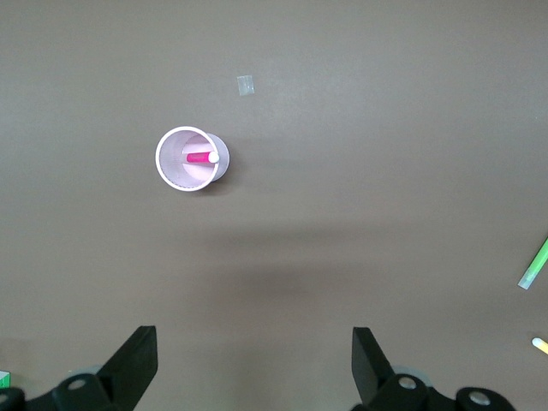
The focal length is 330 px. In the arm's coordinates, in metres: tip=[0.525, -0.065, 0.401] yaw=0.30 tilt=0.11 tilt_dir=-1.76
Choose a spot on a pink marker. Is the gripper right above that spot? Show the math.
Pink marker: pixel (210, 157)
Spot straight below the gripper: (283, 199)
Gap right in the picture ≈ -0.100 m
Gap up in the picture ≈ 0.077 m
Picture right, in the arm's axes = (cos(yaw), sin(yaw)) = (cos(0.30), sin(0.30)) = (0.955, 0.296)
Picture up, in the arm's axes = (-sin(yaw), cos(yaw)) = (-0.296, 0.955)
Move = gap right * picture right + gap up * picture up = -0.100 * (0.955, 0.296) + 0.077 * (-0.296, 0.955) = (-0.118, 0.044) m
Target = tip + move = (0.525, -0.065) + (-0.118, 0.044) = (0.407, -0.021) m
Distance to move = sqrt((-0.118)^2 + 0.044^2) = 0.126 m
Lined up (within 0.02 m)? 0.126 >= 0.02, so no
